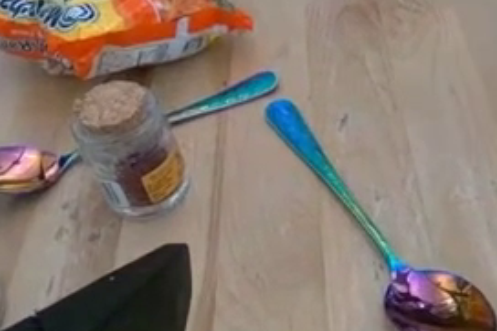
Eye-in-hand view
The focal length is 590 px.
the small cork-topped jar longest dimension:
62 mm
estimated width of the small cork-topped jar:
38 mm
the small cork-topped jar or the orange snack packet farther away:
the orange snack packet
